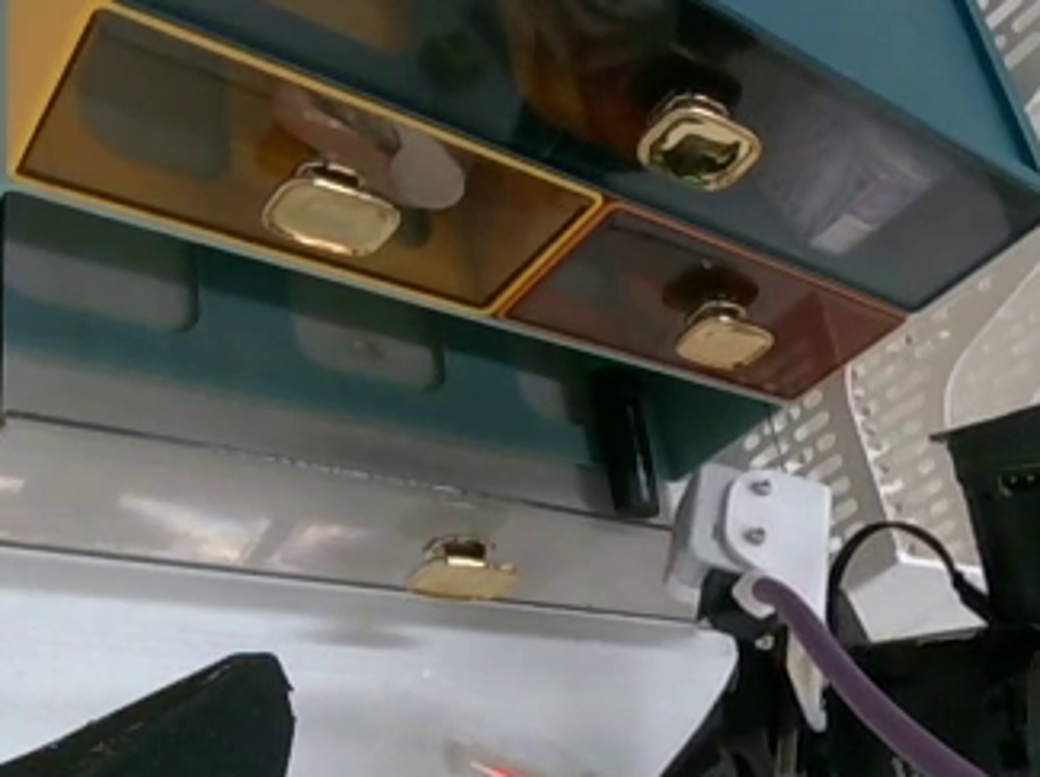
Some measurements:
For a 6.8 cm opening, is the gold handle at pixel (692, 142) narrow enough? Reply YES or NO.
YES.
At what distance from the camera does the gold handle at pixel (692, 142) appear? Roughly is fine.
Approx. 39 cm.
